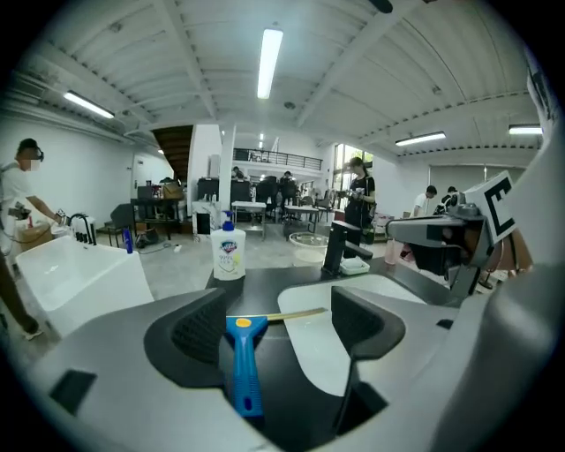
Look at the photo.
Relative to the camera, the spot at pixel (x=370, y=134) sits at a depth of 298.1 centimeters.
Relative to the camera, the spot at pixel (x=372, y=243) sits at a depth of 366.1 centimeters.
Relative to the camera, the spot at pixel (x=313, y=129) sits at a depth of 314.4 centimeters.
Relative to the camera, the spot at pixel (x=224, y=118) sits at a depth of 258.4 centimeters.
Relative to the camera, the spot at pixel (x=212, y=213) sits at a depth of 255.9 centimeters.
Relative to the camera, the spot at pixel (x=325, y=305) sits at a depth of 31.6 centimeters.
